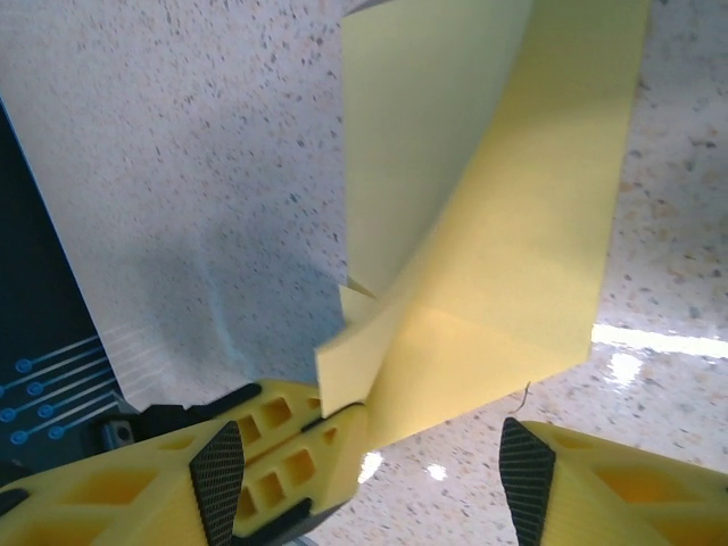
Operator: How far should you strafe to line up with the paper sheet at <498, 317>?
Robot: My estimate is 43mm right.
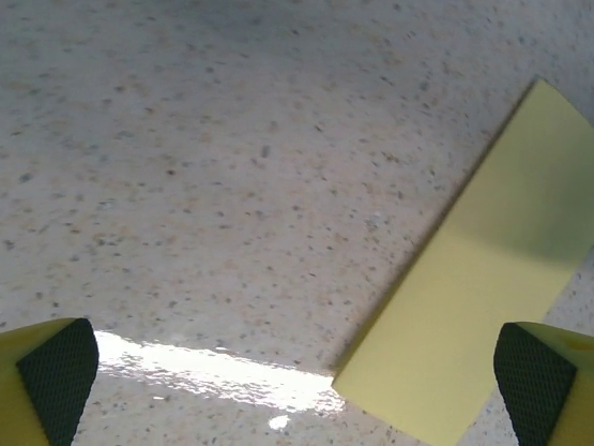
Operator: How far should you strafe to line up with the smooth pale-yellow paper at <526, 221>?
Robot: My estimate is 129mm right.
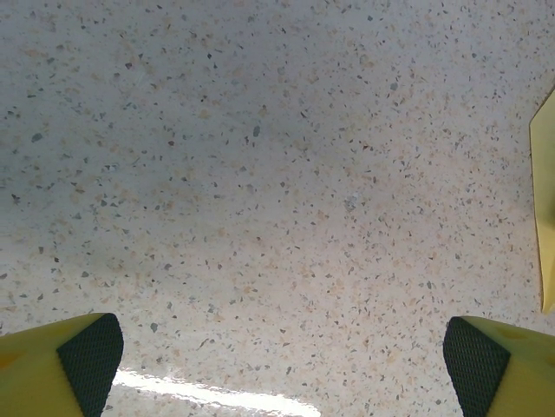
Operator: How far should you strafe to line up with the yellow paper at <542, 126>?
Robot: My estimate is 174mm right.
